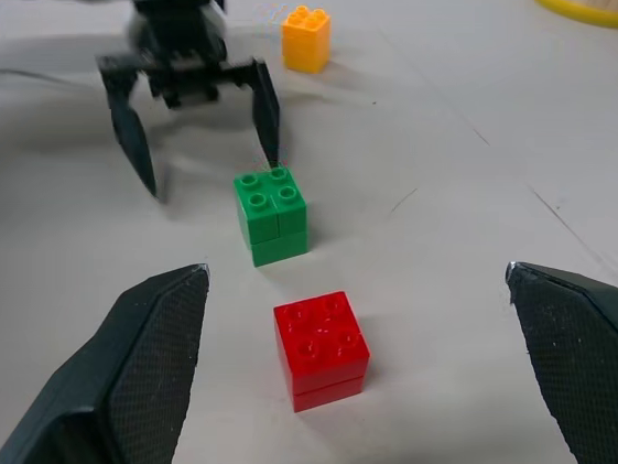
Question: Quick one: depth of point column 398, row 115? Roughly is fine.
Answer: 33 cm

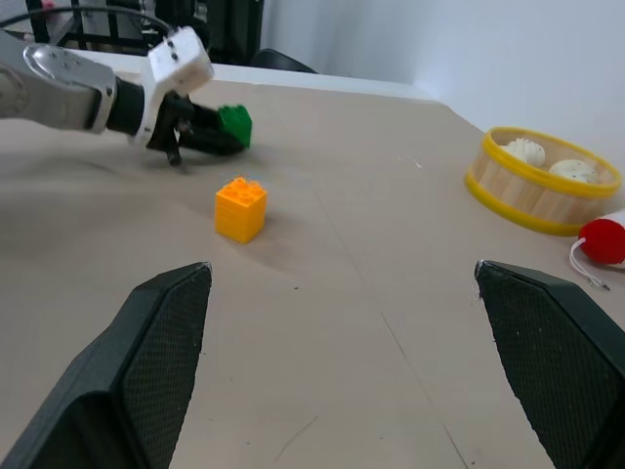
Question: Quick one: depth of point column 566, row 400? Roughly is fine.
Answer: 7 cm

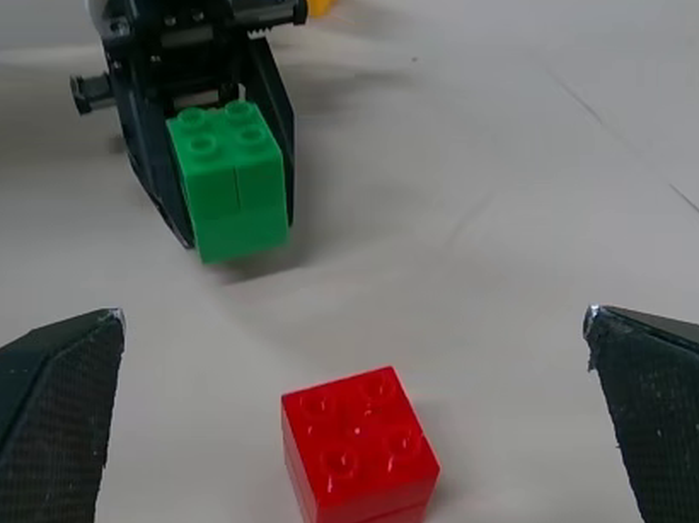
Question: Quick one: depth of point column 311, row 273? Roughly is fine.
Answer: 24 cm

